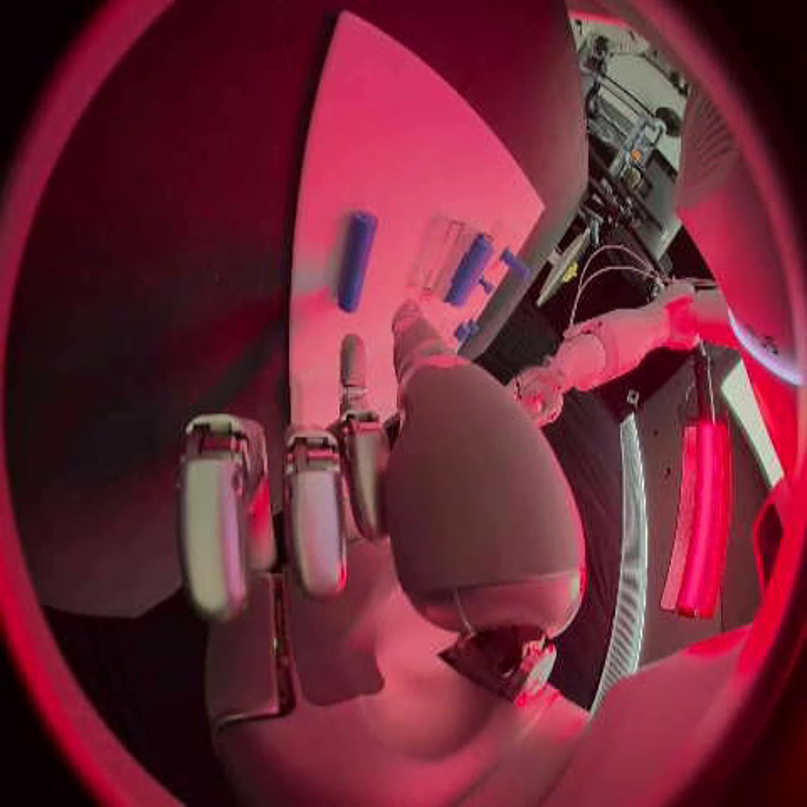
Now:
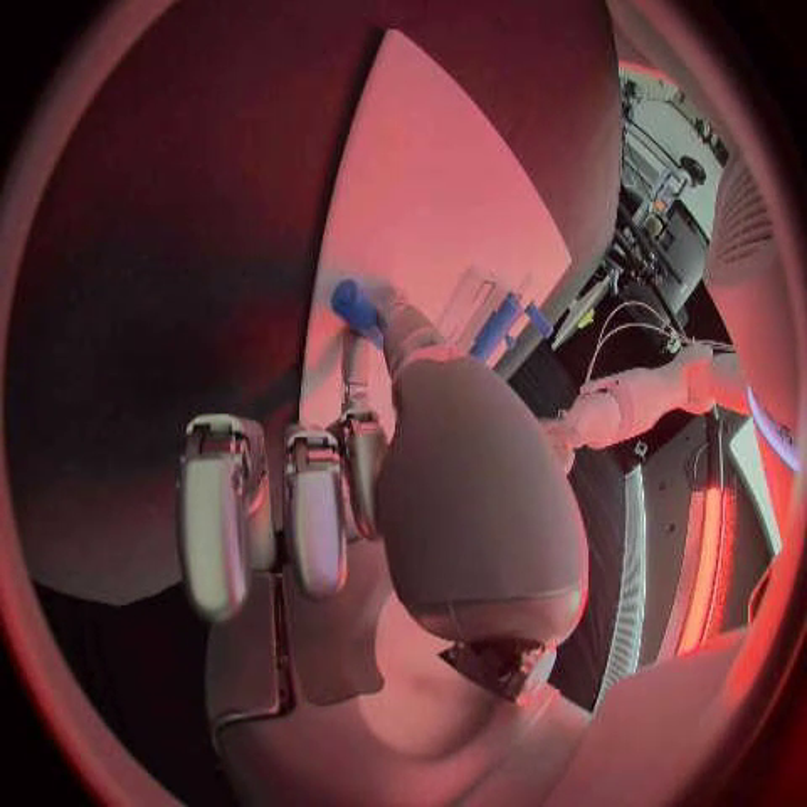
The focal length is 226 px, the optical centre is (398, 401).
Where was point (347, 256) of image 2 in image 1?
[324, 206]
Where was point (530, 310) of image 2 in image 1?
[507, 257]
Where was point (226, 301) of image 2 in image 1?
[221, 255]
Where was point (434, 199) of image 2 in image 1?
[398, 150]
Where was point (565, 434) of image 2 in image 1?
[552, 379]
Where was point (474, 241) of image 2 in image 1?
[440, 187]
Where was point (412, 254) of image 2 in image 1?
[383, 202]
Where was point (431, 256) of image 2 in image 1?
[400, 202]
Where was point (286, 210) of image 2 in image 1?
[270, 170]
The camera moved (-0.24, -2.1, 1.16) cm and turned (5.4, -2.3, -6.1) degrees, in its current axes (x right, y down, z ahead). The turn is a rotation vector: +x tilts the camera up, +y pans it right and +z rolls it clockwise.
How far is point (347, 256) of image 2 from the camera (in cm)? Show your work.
Match in image 1: (324, 206)
Lens distortion: too large to triangulate
Depth by eye: about 9.1 cm
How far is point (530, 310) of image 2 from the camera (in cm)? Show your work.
Match in image 1: (507, 257)
Lens distortion: too large to triangulate
Depth by eye: about 26.4 cm
